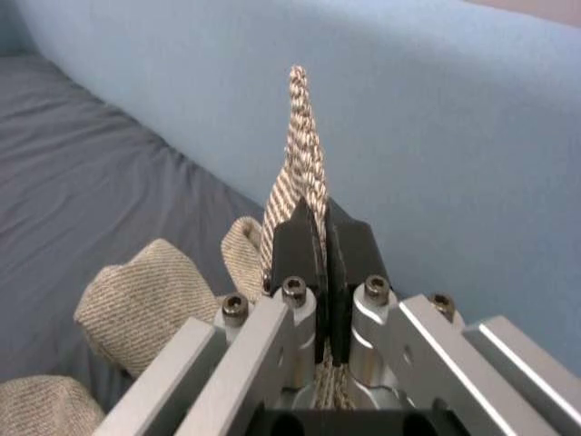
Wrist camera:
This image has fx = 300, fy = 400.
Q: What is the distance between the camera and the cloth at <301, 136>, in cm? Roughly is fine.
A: approximately 15 centimetres
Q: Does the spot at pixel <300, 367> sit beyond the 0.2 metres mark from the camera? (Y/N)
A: N
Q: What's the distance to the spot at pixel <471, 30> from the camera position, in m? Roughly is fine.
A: approximately 0.39 metres
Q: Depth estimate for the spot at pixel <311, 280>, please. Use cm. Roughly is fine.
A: approximately 10 centimetres
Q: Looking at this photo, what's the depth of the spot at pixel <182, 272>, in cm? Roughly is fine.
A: approximately 42 centimetres
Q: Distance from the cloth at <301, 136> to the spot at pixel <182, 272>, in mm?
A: approximately 326 millimetres
